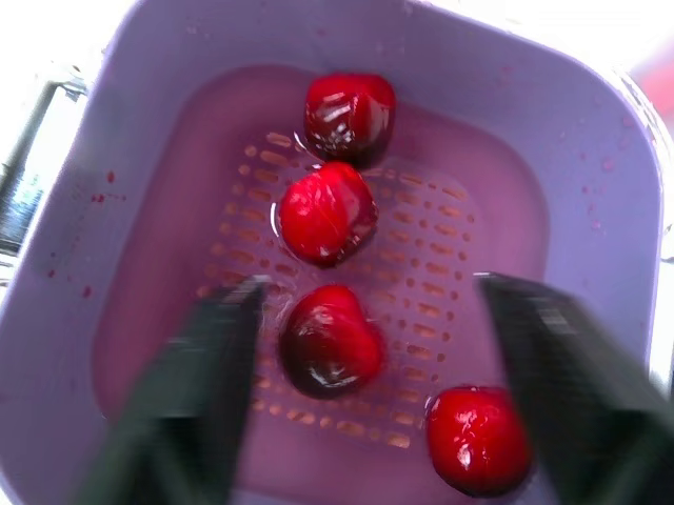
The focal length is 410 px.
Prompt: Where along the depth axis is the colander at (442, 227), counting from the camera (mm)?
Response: Estimated at 149 millimetres.

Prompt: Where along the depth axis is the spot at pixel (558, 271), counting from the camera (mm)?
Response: Estimated at 134 millimetres.

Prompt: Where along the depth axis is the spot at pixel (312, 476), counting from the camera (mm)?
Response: Estimated at 126 millimetres.

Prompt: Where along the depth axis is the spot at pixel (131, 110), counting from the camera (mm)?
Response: Estimated at 115 millimetres.

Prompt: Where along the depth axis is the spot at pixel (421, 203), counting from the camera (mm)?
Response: Estimated at 149 millimetres.

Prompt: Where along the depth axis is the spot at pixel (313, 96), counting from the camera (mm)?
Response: Estimated at 131 millimetres.

